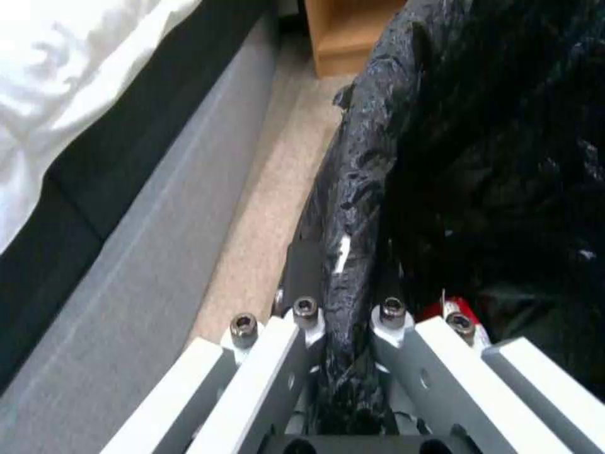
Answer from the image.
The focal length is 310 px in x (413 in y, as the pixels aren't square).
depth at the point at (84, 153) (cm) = 37.7
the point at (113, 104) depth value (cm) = 38.8
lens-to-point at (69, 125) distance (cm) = 33.7
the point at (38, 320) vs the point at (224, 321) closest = point at (38, 320)
